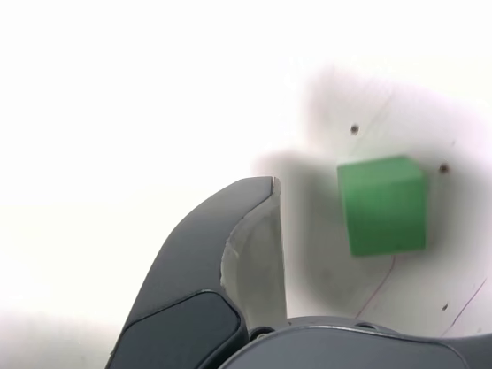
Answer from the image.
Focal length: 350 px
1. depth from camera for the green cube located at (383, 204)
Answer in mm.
177 millimetres
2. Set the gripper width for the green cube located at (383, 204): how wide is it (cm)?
4.2 centimetres
